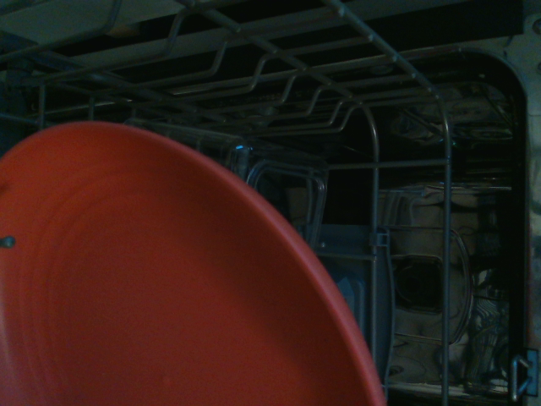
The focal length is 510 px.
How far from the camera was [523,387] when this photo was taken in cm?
31.8

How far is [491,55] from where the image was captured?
1.126 ft

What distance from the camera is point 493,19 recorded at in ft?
1.11

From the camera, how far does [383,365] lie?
0.42 meters

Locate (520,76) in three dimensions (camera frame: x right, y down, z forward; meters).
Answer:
(0.161, -0.079, 0.335)

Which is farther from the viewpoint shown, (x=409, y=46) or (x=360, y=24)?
(x=409, y=46)

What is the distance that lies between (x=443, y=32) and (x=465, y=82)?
44mm

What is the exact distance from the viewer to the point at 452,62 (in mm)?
365

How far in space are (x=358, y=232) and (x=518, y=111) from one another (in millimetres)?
145

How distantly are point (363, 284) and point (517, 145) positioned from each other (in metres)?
0.16

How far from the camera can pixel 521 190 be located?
335 millimetres

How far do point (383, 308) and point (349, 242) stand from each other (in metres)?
0.06

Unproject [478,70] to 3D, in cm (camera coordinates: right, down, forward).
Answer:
(14.5, -8.9, 36.2)

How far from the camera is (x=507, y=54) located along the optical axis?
0.34m

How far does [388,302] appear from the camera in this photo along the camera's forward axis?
16.34 inches

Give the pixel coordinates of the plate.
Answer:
(160,279)
